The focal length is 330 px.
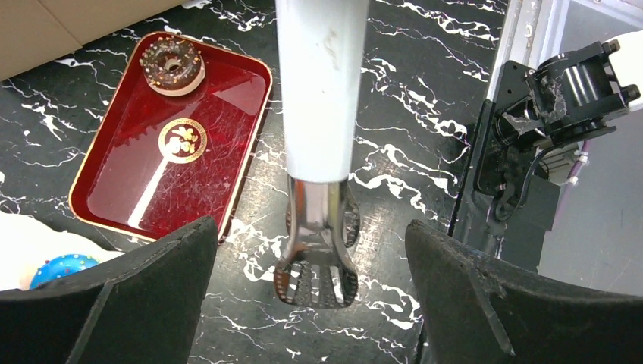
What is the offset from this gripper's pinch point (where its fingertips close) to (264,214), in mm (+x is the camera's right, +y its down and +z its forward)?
(-57, 16, 234)

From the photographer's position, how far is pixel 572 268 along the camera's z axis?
0.414m

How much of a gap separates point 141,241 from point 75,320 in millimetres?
335

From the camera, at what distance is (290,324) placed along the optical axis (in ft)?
1.191

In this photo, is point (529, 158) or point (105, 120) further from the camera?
point (529, 158)

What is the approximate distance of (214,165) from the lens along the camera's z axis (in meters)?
0.384

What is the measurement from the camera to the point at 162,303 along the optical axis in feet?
0.320

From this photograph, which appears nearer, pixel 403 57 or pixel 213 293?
pixel 213 293

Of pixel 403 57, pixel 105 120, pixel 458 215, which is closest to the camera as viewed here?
pixel 105 120

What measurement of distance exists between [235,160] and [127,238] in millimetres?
146

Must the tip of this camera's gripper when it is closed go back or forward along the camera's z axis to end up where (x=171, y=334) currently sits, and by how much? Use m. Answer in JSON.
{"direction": "back", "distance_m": 0.046}

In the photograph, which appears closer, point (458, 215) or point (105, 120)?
point (105, 120)

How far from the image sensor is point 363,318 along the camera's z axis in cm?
37.3

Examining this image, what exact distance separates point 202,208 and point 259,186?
7.0cm

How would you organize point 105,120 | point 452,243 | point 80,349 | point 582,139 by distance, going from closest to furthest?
point 80,349, point 452,243, point 582,139, point 105,120

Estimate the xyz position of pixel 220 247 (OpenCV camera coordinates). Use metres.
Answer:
(-0.108, 0.070, 0.371)

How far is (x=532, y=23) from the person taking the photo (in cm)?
48.5

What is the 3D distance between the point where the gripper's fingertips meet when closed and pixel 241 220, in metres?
0.246

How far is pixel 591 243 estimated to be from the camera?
1.392 ft

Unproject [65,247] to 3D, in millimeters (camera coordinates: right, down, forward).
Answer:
(-258, 64, 334)

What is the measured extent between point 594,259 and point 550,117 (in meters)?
0.222

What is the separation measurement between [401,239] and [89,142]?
38.4 cm

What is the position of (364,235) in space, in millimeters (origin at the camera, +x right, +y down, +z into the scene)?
(58, 60, 392)

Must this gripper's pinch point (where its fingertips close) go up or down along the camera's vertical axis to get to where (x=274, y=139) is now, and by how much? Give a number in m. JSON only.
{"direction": "up", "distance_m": 0.074}

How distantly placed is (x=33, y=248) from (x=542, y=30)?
0.710m

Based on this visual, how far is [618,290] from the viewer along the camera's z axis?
41.6 cm

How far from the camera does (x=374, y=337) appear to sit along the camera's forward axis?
1.215 ft
